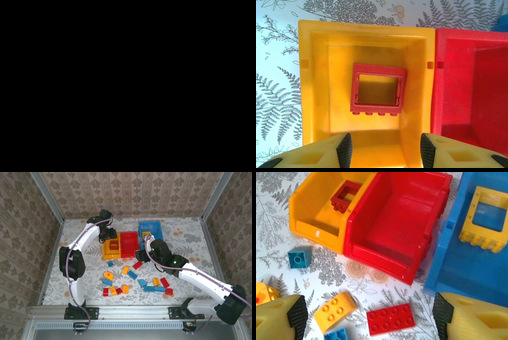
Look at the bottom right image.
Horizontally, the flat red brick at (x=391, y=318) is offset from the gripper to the right.
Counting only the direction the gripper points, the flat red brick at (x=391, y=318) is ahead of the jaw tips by 5.1 inches.
